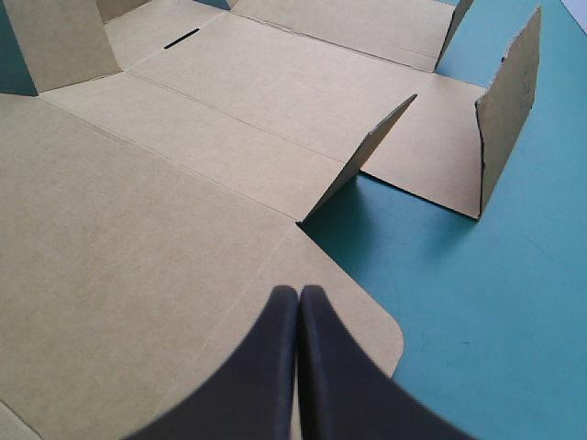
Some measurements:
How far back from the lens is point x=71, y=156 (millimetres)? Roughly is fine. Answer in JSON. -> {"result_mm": 381}
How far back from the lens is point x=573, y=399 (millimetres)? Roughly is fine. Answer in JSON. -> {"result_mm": 255}
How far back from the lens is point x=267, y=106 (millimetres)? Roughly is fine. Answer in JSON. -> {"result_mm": 439}
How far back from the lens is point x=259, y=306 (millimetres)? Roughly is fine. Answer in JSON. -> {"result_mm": 288}
